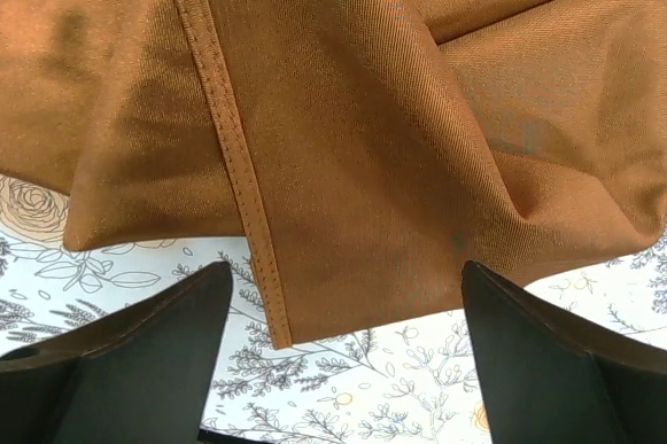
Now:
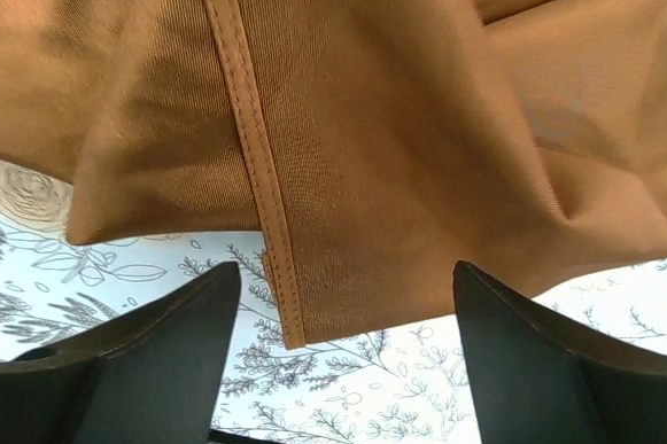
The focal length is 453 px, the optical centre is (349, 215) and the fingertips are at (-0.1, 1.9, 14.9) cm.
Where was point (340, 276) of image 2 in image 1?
[322, 277]
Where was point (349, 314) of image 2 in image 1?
[333, 314]
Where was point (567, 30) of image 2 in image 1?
[524, 43]
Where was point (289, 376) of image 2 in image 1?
[281, 378]
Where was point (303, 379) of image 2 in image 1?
[294, 380]
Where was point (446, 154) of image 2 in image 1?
[414, 160]
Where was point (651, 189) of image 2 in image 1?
[612, 190]
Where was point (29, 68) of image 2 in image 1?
[29, 91]
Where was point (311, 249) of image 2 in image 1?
[293, 252]
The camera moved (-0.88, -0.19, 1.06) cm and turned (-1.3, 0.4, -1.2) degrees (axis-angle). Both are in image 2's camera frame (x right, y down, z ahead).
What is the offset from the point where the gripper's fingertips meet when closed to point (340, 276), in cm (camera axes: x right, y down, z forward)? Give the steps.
In image 1: (322, 277)
Lens distortion: small
Corrected for the turn = (322, 277) rotated by (1.3, -0.4, 1.2) degrees = (318, 266)
Parallax in x = 318 - 340 = -22 px
Pixels from centre = 318 - 349 = -31 px
Depth = (focal length * move right - pixels from centre * move ahead) / parallax = (453 * (-0.88) - (-31) * 1.06) / (-22) = (-398.64 - (-32.86)) / (-22) = -365.78 / (-22) = 16.6 cm
Right of the camera = (x - centre x) * depth / focal length = (340 - 349) * 16.6 / 453 = -0.3 cm
Down from the camera = (y - centre y) * depth / focal length = (276 - 215) * 16.6 / 453 = 2.2 cm
Offset = (right, down, depth) - fingertips = (-0.3, 2.2, 16.6) - (-0.1, 1.9, 14.9) = (-0.2, 0.3, 1.7) cm
Would the fingertips close on that exact spot? maybe
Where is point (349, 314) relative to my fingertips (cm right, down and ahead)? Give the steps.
In image 1: (333, 314)
Lens distortion: small
Corrected for the turn = (333, 314) rotated by (1.3, -0.4, 1.2) degrees = (328, 303)
Parallax in x = 328 - 349 = -21 px
Pixels from centre = 328 - 349 = -21 px
Depth = (focal length * move right - pixels from centre * move ahead) / parallax = (453 * (-0.88) - (-21) * 1.06) / (-21) = (-398.64 - (-22.26)) / (-21) = -376.38 / (-21) = 17.9 cm
Right of the camera = (x - centre x) * depth / focal length = (349 - 349) * 17.9 / 453 = 0.0 cm
Down from the camera = (y - centre y) * depth / focal length = (314 - 215) * 17.9 / 453 = 3.9 cm
Offset = (right, down, depth) - fingertips = (0.0, 3.9, 17.9) - (-0.1, 1.9, 14.9) = (0.1, 2.0, 3.0) cm
Would the fingertips close on that exact spot? no
